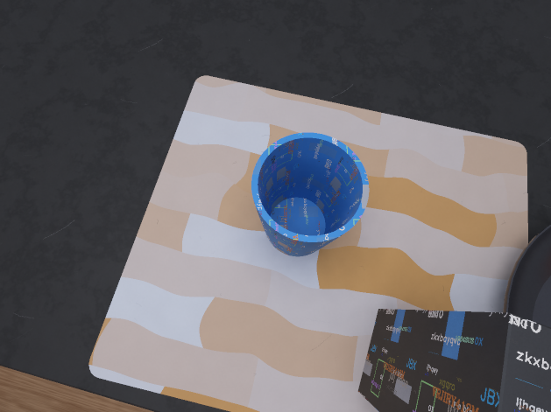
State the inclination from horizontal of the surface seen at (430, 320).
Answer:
About 90 degrees.
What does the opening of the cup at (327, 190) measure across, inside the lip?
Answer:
About 0.072 meters.
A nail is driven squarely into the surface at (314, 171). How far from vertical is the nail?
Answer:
About 86 degrees.
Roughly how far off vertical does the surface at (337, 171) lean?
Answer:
About 4 degrees.
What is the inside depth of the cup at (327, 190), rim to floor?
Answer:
About 0.108 meters.
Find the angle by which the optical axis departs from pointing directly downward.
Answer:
About 18 degrees.
